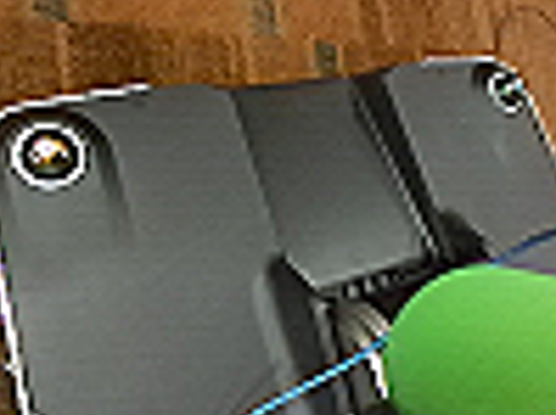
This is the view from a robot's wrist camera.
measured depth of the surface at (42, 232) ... 43.4cm
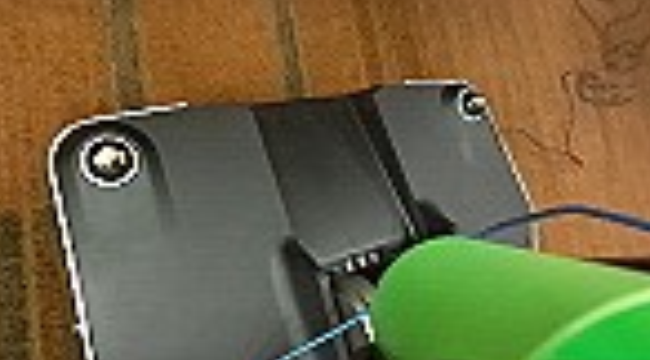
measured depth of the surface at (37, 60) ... 65.8cm
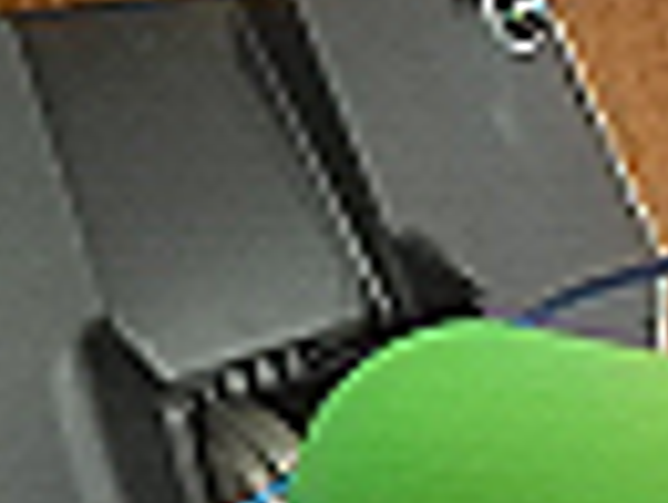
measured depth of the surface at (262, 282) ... 55.6cm
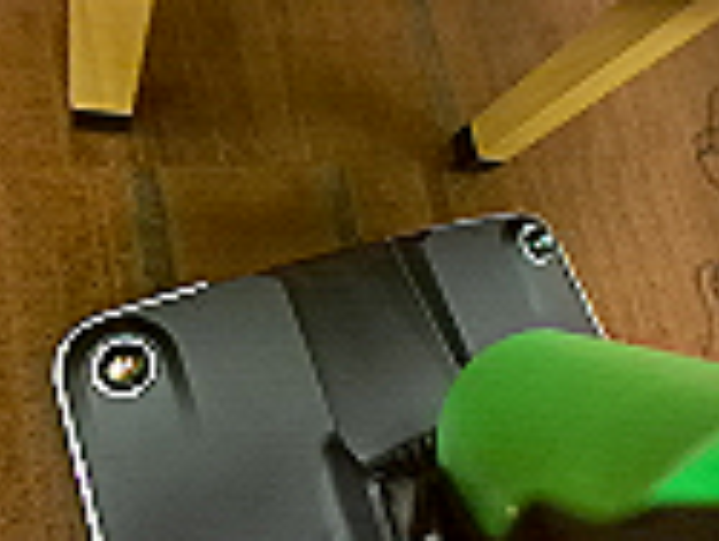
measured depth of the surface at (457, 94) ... 113.4cm
